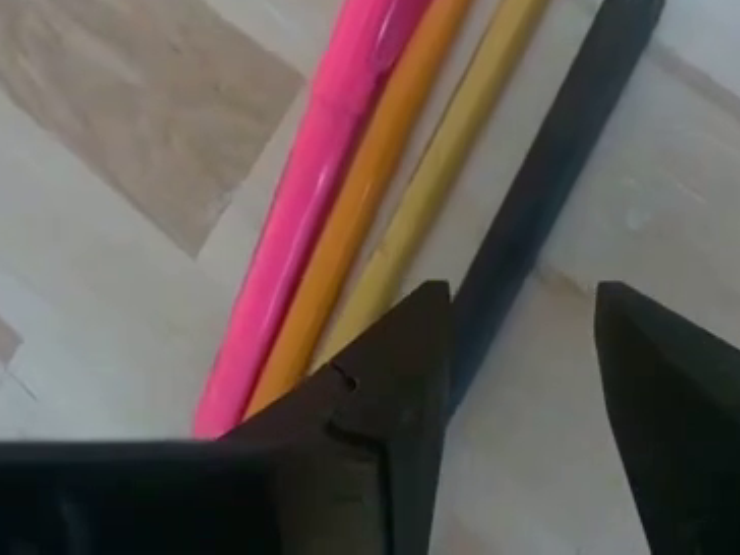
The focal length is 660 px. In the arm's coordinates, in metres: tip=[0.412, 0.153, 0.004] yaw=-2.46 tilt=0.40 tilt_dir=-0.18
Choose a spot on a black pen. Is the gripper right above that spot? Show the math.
Black pen: at (543, 200)
Where the gripper would land: (536, 287)
Gap right in the picture ≈ 0.000 m
Gap up in the picture ≈ 0.016 m
Picture right, in the arm's axes = (cos(yaw), sin(yaw)) = (cos(-2.46), sin(-2.46)) = (-0.777, -0.630)
Picture up, in the arm's axes = (-sin(yaw), cos(yaw)) = (0.630, -0.777)
Move = gap right * picture right + gap up * picture up = 0.000 * (-0.777, -0.630) + 0.016 * (0.630, -0.777) = (0.010, -0.012) m
Target = tip + move = (0.412, 0.153) + (0.010, -0.012) = (0.422, 0.141) m
Length of the move = sqrt(0.010^2 + (-0.012)^2) = 0.016 m
Lined up (within 0.02 m)? 0.016 < 0.02, so yes
